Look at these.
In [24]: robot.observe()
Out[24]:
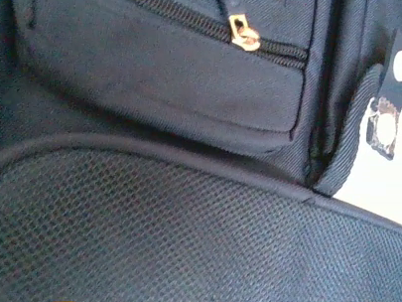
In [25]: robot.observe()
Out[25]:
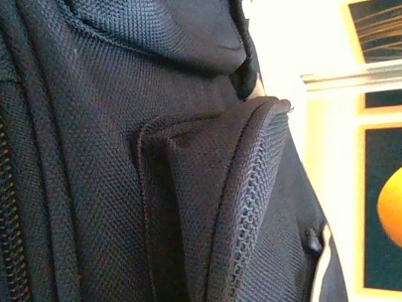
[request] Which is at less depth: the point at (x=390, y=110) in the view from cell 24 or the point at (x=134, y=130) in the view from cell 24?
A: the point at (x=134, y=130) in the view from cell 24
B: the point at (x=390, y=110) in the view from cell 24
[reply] A
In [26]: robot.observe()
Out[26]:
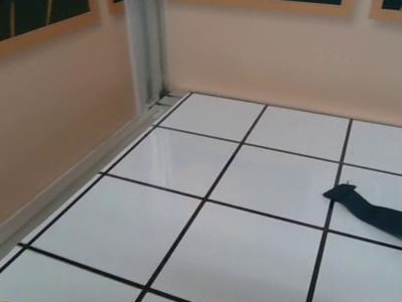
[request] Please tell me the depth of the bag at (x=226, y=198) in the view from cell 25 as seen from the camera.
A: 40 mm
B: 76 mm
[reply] B
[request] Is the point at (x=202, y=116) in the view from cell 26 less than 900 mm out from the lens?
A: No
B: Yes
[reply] B
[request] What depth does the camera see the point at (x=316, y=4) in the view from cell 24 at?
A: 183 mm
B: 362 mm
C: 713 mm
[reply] A
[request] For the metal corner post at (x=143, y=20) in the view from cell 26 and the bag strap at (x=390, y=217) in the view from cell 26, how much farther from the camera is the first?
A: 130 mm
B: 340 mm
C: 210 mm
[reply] C
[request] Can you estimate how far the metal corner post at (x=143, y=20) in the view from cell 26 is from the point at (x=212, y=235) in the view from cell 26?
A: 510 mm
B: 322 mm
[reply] B
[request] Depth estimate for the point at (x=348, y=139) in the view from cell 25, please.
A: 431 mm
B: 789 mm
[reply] B
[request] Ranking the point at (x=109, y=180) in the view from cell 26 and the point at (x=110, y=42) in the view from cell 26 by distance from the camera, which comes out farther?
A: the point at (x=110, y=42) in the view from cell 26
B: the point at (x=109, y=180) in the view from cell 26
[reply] A
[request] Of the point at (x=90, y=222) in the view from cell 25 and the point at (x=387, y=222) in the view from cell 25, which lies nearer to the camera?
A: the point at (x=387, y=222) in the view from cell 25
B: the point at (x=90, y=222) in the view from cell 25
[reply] B
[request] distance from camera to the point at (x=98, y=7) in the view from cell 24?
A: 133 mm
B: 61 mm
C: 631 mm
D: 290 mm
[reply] A
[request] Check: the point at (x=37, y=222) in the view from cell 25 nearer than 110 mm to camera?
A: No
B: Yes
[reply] B
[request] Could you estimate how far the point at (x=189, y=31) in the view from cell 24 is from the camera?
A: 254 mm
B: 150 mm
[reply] B
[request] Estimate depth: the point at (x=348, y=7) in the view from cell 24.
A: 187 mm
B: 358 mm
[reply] A
